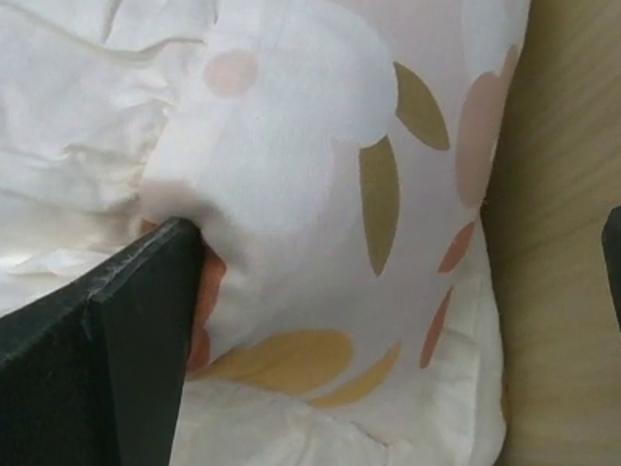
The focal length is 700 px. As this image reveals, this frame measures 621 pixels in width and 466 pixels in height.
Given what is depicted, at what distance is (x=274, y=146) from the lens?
0.500 feet

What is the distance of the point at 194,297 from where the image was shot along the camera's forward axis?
0.152m

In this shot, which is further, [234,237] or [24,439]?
[234,237]

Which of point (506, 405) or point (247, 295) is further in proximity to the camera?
point (506, 405)

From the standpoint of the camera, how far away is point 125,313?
116 mm

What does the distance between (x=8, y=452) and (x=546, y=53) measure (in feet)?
0.701

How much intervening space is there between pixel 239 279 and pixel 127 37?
0.208 ft

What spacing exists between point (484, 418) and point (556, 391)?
2.9cm

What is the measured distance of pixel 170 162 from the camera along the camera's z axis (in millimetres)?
149

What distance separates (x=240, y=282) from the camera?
0.152 m

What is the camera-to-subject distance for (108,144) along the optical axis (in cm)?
16.0

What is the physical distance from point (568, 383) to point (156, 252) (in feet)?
0.506

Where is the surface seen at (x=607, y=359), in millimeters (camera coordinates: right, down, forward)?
(91, 39, 205)

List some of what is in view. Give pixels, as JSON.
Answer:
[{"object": "floral pillow", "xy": [340, 120]}]

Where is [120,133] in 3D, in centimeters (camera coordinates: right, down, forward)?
(-4.2, -2.2, 16.1)

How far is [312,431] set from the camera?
22.8cm

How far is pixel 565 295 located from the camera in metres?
0.224

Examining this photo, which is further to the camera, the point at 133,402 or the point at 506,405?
the point at 506,405
